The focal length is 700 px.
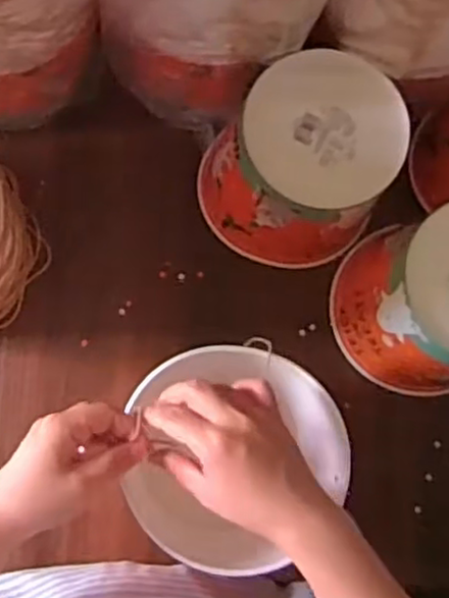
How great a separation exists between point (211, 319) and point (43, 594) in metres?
0.28

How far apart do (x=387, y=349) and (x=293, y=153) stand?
186 millimetres

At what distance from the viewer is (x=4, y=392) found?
2.055 ft

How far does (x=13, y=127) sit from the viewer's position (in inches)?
25.29

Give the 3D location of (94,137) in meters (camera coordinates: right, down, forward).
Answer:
(-0.126, -0.155, 0.672)

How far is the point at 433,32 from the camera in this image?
0.53 meters

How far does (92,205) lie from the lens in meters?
0.67

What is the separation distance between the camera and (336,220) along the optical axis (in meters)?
0.58

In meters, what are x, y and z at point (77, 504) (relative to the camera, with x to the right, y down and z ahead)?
(-0.092, 0.128, 0.424)

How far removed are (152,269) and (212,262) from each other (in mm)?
59

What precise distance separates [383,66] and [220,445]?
0.33 meters

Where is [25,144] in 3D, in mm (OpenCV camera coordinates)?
(-193, -148, 665)

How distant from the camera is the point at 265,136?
56.4 centimetres

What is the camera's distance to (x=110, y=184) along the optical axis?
26.30 inches

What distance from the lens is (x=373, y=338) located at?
0.62m

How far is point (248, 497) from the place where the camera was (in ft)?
1.42

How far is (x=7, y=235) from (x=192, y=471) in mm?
252

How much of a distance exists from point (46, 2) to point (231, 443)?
32.5cm
